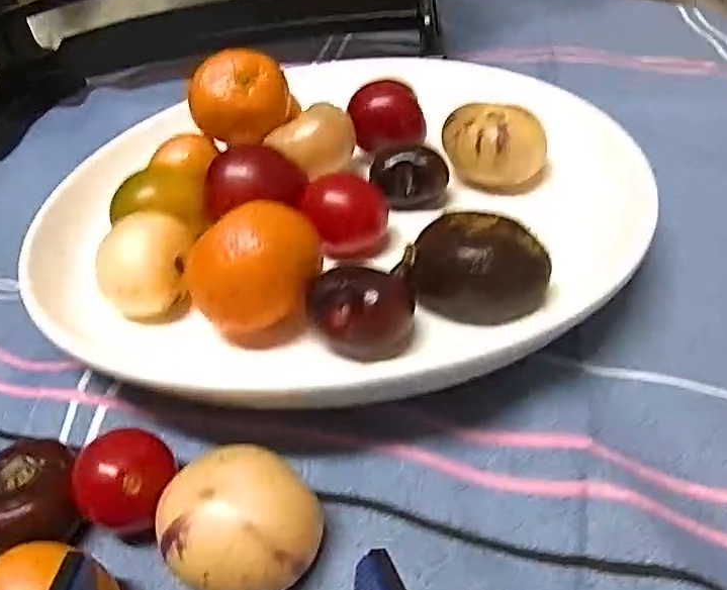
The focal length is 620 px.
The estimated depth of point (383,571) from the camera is 10.6 cm.
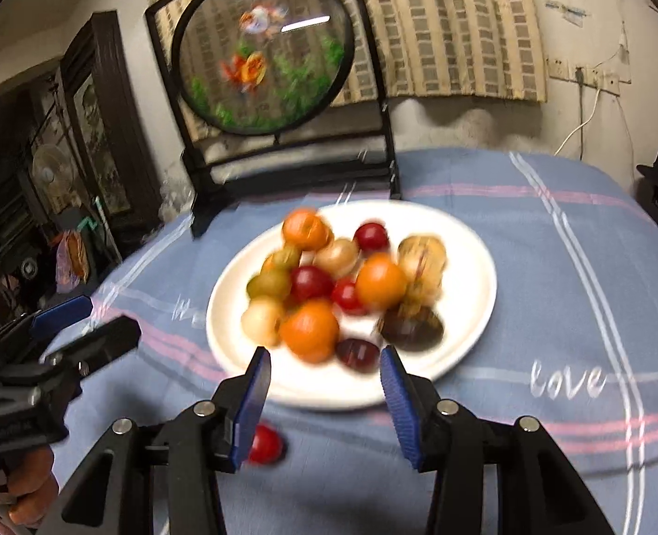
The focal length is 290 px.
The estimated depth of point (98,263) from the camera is 149.3 cm.
